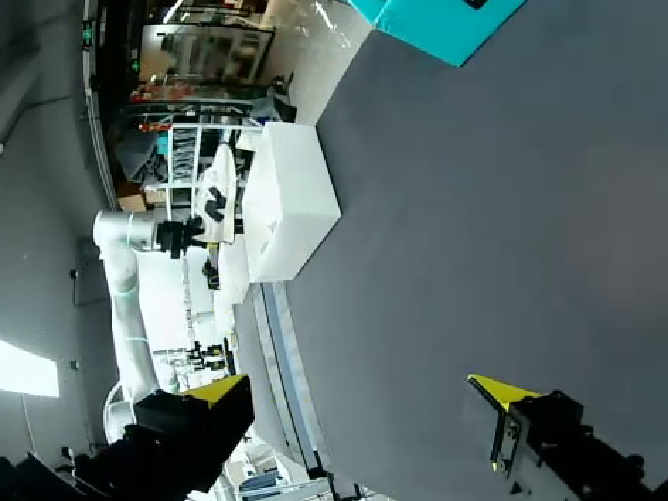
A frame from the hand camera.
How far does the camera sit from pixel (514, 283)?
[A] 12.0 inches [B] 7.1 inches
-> A
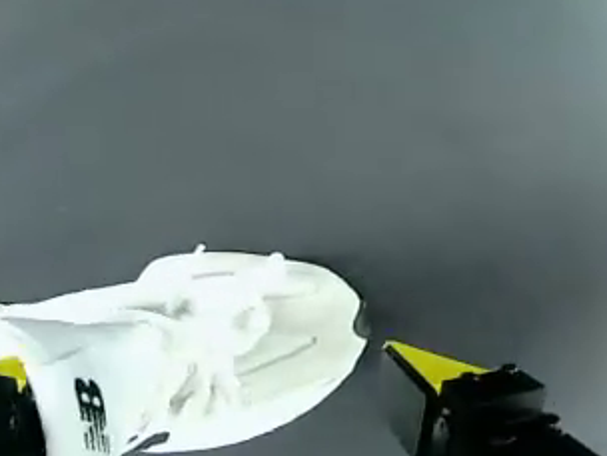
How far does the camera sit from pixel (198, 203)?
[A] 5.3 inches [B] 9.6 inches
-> B
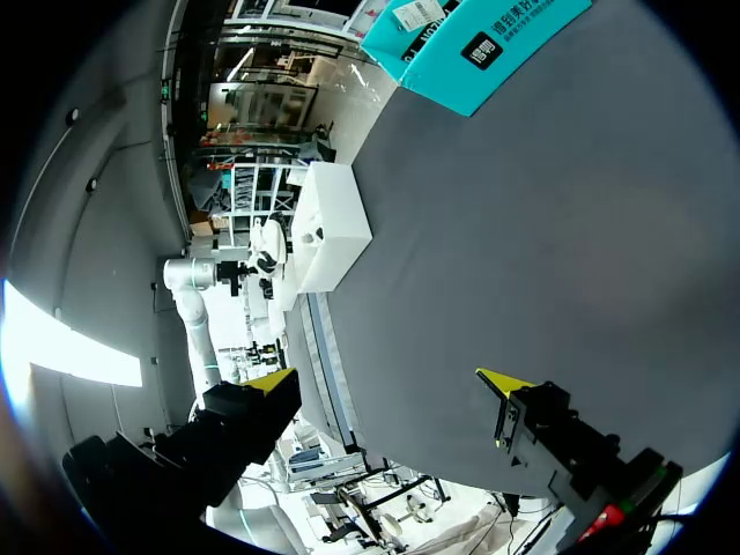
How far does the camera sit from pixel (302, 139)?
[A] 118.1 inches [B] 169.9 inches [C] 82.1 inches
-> A
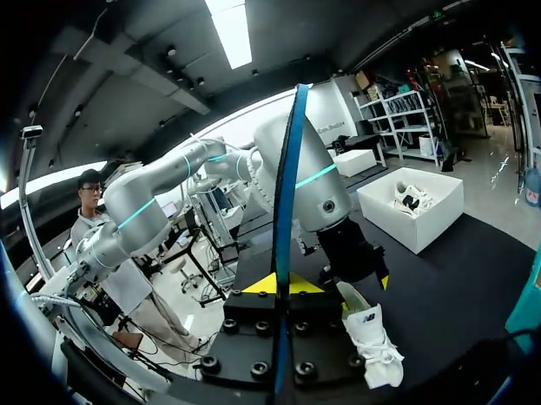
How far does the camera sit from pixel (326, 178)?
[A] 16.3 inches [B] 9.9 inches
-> B
